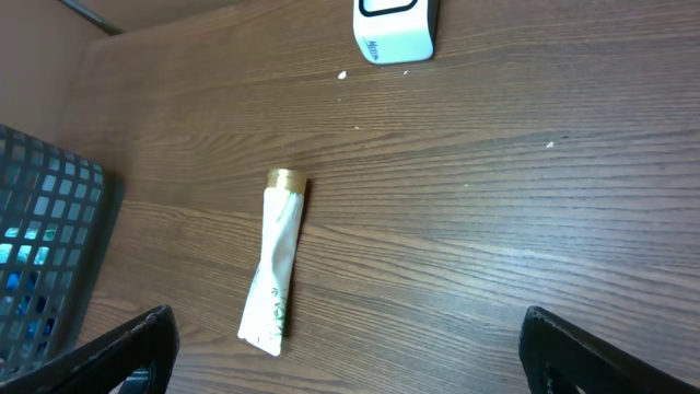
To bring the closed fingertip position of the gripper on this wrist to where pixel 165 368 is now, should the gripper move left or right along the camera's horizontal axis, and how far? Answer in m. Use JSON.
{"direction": "left", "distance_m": 0.047}

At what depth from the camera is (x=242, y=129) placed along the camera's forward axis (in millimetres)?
545

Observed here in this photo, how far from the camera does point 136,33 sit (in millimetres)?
778

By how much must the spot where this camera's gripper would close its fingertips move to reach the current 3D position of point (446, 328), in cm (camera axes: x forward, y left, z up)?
(24.9, -9.8, -9.5)

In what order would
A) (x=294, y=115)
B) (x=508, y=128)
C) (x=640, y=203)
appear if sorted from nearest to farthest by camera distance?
(x=640, y=203) → (x=508, y=128) → (x=294, y=115)

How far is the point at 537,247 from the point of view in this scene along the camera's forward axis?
0.327 meters

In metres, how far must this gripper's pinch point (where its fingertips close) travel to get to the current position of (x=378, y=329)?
0.300

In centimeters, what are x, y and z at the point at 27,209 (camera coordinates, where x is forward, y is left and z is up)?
(51.9, 47.1, -2.1)

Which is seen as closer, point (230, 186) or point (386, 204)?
point (386, 204)

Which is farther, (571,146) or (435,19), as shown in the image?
(435,19)

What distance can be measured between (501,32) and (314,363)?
0.428 metres

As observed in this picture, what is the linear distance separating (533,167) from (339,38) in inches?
12.44

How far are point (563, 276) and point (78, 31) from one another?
3.765 feet

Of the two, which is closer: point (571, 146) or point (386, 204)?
point (571, 146)

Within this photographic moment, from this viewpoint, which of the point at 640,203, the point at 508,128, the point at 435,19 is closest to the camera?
the point at 640,203

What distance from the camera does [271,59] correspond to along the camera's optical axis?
1.824 feet

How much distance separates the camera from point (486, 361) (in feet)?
1.057

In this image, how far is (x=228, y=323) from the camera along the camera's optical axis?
1.520 feet

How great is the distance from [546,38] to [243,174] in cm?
41.4

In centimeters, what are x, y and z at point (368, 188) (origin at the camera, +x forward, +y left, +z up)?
(42.2, -2.5, 0.8)

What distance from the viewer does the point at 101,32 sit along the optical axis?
0.922 m

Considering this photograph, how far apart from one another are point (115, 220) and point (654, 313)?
0.752 meters

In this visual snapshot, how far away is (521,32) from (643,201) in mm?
213

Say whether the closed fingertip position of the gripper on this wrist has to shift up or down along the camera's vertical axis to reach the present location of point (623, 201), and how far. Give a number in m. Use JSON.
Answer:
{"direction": "up", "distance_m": 0.029}

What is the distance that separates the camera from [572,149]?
1.097 ft

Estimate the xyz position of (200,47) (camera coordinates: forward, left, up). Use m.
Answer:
(0.652, 0.270, 0.273)

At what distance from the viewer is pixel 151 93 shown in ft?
2.251
